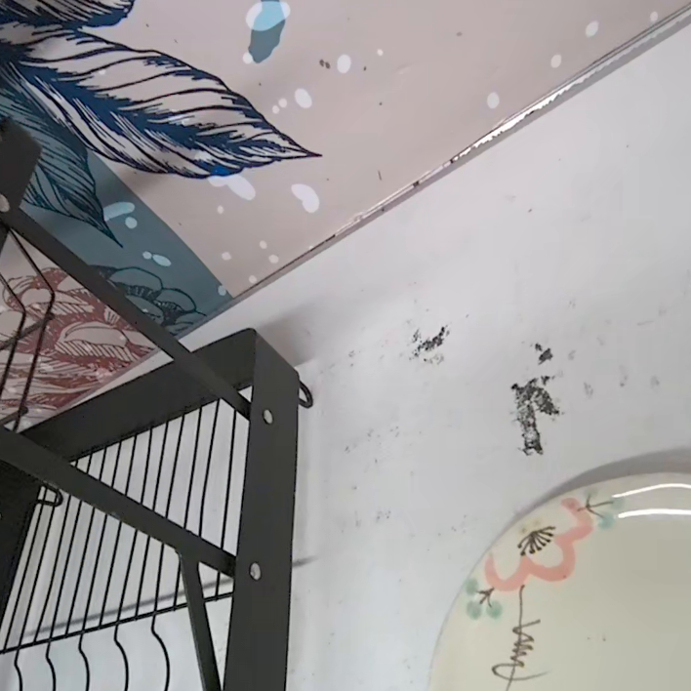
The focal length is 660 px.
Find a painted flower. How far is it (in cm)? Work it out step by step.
Location: (537, 556)
Opposite edges: (503, 591), (586, 507)
Apparent size = sqrt((586 - 503)^2 + (591 - 507)^2) = 118 px
True size ≈ 5.5 cm
Depth = focal length * true size / apparent size = 660 * 5.5 / 118 = 30.8 cm
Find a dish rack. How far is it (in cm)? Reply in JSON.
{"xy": [114, 605], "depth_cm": 46.9}
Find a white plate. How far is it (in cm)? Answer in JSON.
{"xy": [673, 626], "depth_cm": 28.3}
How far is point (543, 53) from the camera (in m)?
0.48
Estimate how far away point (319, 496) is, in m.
0.43
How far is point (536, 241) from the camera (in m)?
0.43
